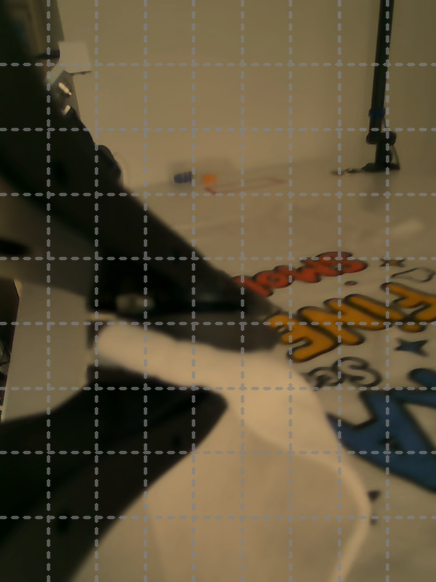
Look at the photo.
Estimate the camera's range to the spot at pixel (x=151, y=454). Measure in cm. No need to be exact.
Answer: Approximately 7 cm.
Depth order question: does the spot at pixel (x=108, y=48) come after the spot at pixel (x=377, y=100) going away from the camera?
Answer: Yes.
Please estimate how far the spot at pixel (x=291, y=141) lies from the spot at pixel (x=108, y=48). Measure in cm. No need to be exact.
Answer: Approximately 50 cm.
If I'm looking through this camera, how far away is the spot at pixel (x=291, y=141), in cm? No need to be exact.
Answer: Approximately 121 cm.
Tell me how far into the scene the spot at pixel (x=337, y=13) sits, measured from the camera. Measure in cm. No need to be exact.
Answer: Approximately 112 cm.
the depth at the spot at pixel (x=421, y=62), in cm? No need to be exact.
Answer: Approximately 101 cm.
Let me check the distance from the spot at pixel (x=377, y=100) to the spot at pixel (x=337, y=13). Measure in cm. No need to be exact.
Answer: Approximately 32 cm.
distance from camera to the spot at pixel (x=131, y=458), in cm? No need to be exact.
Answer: Approximately 7 cm.
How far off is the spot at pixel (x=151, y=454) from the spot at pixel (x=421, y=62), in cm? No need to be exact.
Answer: Approximately 116 cm.
